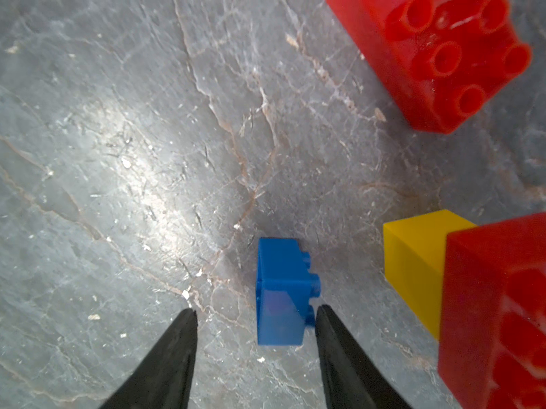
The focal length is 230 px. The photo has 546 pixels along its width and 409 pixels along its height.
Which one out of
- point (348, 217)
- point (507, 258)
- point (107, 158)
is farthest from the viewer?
point (348, 217)

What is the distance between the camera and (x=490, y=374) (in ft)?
0.25

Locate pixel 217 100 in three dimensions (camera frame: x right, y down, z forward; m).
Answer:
(-0.023, -0.040, 0.093)

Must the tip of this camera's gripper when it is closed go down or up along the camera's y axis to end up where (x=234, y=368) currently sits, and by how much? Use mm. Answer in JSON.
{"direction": "down", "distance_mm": 50}

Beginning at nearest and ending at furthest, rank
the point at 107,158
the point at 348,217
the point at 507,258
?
the point at 507,258 → the point at 107,158 → the point at 348,217

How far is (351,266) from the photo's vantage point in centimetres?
12.8

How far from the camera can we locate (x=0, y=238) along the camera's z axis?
10.2cm

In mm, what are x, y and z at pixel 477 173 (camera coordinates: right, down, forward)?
(97, -14, 117)

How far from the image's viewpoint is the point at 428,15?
2.84 inches

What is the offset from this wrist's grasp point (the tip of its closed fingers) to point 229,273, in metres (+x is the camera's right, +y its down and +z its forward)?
(-0.017, -0.014, 0.026)

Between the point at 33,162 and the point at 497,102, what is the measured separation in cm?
20.4

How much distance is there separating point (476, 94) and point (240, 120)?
0.277ft

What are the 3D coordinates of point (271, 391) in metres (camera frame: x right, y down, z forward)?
(-0.002, 0.117, 0.158)

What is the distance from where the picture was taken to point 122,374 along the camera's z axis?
14.0cm

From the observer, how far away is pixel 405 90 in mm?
90

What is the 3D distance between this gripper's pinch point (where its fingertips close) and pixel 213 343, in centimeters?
6.0

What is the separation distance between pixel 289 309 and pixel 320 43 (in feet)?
0.32

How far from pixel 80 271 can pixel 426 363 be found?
216 mm

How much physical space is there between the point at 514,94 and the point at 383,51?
6.9cm

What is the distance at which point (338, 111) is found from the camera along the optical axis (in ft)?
0.33

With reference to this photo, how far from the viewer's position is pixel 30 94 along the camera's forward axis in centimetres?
8.3

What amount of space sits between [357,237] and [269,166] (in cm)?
5.8

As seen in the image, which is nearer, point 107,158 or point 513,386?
point 513,386

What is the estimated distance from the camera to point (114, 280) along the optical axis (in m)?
0.12

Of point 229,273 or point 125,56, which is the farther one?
point 229,273

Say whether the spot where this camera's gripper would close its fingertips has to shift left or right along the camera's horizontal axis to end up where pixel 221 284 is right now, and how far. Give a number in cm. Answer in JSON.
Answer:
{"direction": "left", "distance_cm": 2.1}

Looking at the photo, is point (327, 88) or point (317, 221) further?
point (317, 221)
